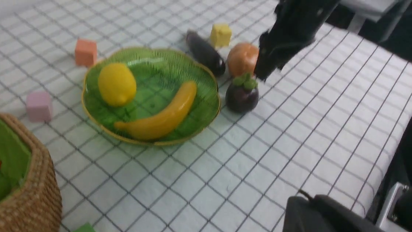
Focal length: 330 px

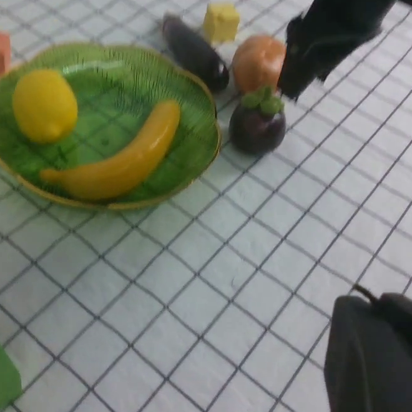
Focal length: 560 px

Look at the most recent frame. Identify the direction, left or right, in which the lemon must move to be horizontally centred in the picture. right
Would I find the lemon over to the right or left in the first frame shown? left
